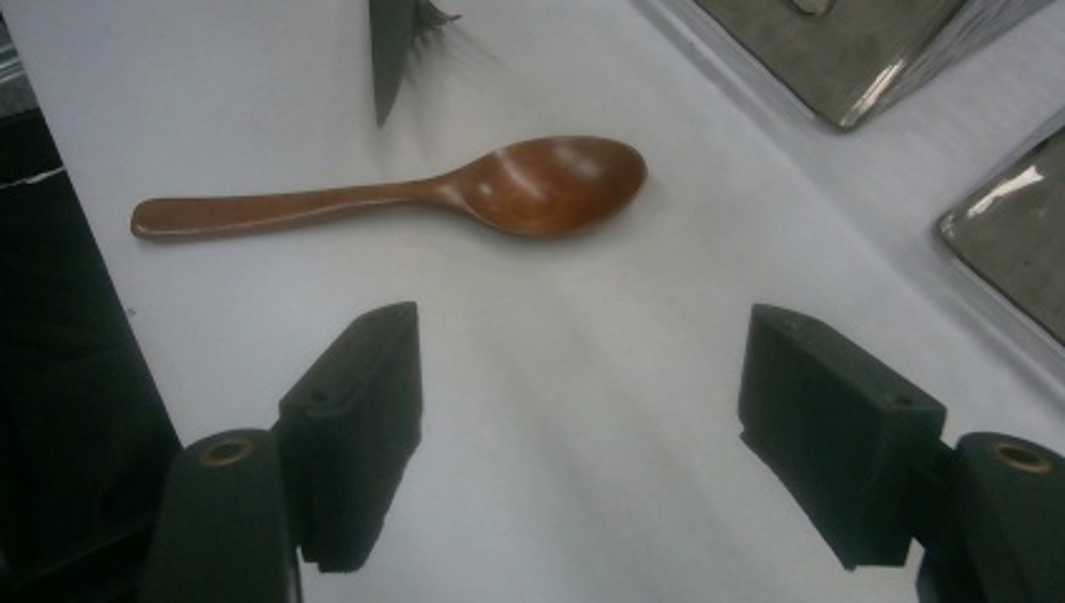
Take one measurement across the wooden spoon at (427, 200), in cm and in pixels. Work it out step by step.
Physical span: about 18.1 cm
Opposite edges: (134, 233), (644, 176)
Span in the image = sqrt((644 - 134)^2 + (233 - 176)^2) = 513 px
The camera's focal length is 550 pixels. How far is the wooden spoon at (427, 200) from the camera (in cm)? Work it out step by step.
Depth = focal length * physical span / span in the image = 550 * 18.1 / 513 = 19.4 cm
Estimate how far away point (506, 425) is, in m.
0.177
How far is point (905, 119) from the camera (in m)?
0.229
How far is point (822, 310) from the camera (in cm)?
19.6
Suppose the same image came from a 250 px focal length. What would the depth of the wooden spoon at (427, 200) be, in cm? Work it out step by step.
Depth = focal length * physical span / span in the image = 250 * 18.1 / 513 = 8.8 cm
